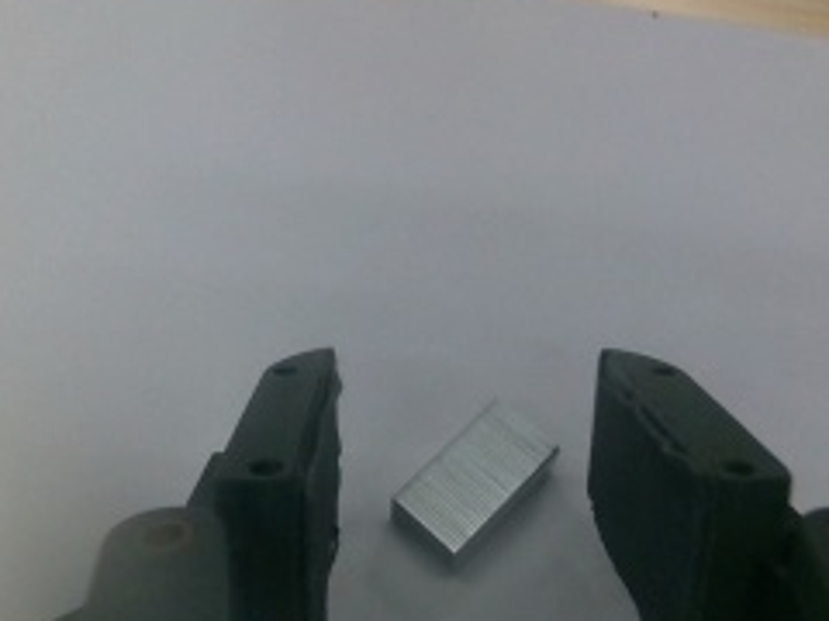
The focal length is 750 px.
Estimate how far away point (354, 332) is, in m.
0.135
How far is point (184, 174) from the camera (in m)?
0.158
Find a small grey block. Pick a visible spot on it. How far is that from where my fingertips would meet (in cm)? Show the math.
Where the fingertips would meet: pixel (458, 405), depth ≈ 11.2 cm
Small grey block: pixel (485, 474), depth ≈ 11.1 cm
Ahead = object depth - fingertip depth = 11.1 - 11.2 = -0.1 cm
Right of the fingertips ≈ 0.4 cm
Down from the fingertips ≈ 1.0 cm
Total distance = √(ahead² + right² + down²) = √((-0.1)² + 0.4² + 1.0²) = 1.1 cm
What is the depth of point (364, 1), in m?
0.196
